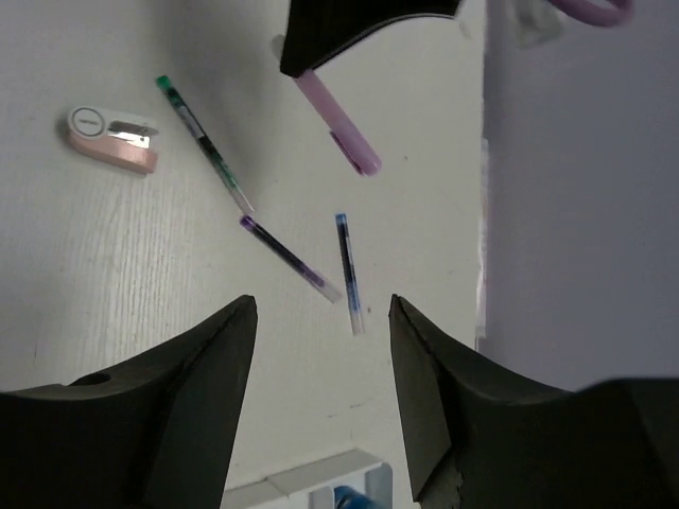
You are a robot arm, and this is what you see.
**Question:** How far to go forward till I'm level with the purple-tipped dark pen at (248, 223)?
**Answer:** 20.1 centimeters

**Question:** Fingertips to the white divided tray at (305, 487): how far?
**Answer:** 31.1 centimeters

**Question:** Sideways move to line up with the purple-tipped dark pen at (248, 223), please.
**Answer:** 8.3 centimeters to the left

